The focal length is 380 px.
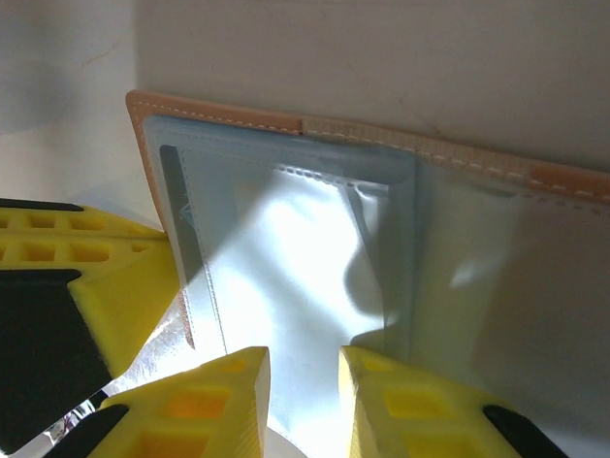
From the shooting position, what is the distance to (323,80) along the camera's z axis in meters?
0.074

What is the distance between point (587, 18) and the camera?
1.94 inches

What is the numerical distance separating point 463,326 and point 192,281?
8.0cm

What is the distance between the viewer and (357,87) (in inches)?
2.79

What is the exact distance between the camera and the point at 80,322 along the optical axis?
9.6 centimetres

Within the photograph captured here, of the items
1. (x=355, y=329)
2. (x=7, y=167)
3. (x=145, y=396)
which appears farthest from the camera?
(x=7, y=167)

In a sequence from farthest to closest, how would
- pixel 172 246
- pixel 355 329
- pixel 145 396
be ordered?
pixel 172 246, pixel 355 329, pixel 145 396

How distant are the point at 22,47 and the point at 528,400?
186 millimetres

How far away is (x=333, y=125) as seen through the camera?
3.00 inches

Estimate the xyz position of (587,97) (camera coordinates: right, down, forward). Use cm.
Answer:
(3.9, -1.8, 5.3)

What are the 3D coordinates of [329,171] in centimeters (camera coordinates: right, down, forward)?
(0.5, -1.1, 7.4)

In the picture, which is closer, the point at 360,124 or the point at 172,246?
the point at 360,124

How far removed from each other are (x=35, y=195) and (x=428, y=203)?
0.205m

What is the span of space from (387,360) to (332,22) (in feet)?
0.222

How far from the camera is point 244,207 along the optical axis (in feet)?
0.300

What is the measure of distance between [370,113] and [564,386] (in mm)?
62

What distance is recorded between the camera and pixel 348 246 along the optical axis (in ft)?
0.261

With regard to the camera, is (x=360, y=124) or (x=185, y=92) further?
(x=185, y=92)

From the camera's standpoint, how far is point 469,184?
0.065m

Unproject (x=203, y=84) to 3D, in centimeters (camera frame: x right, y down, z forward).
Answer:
(-2.5, -3.5, 9.3)

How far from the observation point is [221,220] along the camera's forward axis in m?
0.099
